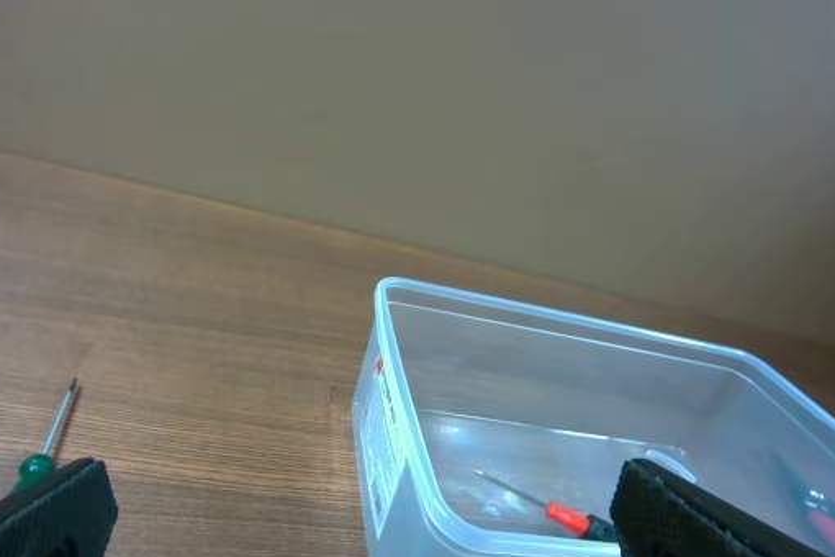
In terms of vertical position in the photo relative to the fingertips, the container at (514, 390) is further up.
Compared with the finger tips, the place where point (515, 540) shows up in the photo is lower.
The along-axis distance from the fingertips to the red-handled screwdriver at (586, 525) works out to 163 mm.
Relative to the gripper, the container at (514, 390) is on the right.
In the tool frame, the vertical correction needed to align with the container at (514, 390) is 161 mm down.
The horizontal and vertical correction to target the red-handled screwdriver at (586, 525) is 137 mm to the right and 201 mm down.
